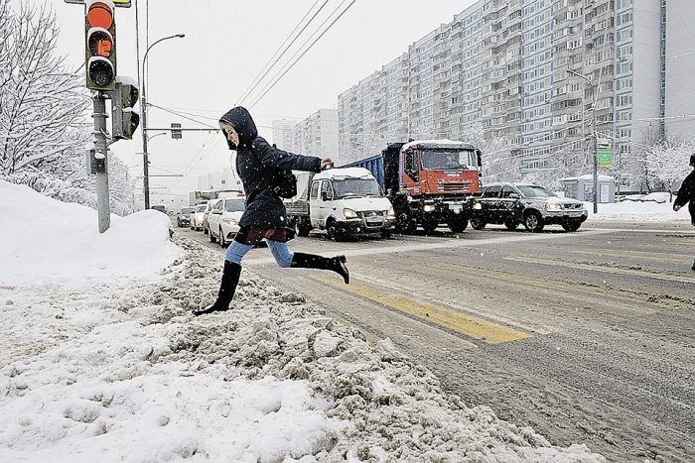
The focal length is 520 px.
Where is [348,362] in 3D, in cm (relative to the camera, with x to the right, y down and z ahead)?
(1, 78, 305)

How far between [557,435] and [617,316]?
270 centimetres

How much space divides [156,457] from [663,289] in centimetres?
582

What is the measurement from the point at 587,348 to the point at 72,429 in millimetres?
3290

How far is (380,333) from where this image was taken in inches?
166

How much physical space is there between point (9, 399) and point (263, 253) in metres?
9.45

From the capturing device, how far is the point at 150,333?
3.82 m

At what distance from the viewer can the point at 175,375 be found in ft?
9.68

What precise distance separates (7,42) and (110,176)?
34.3 meters

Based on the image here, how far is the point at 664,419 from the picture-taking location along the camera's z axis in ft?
8.41

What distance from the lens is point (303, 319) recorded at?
4.18m

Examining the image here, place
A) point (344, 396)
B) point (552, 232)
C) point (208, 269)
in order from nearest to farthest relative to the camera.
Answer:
point (344, 396) → point (208, 269) → point (552, 232)

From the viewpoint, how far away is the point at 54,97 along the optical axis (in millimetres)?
19156

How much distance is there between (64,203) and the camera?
34.0 ft

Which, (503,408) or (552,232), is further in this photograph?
(552,232)

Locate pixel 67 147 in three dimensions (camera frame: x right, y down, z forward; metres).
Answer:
(-10.54, -3.17, 19.38)

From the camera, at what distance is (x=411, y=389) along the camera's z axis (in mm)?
2756

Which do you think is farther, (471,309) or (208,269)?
(208,269)

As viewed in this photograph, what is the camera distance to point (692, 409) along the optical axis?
2662 mm

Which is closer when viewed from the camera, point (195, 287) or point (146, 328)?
point (146, 328)

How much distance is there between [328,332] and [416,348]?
666 mm

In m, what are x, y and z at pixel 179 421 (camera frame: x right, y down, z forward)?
(-0.76, 0.86, 2.34)

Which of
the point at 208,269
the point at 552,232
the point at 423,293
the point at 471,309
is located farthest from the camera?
the point at 552,232
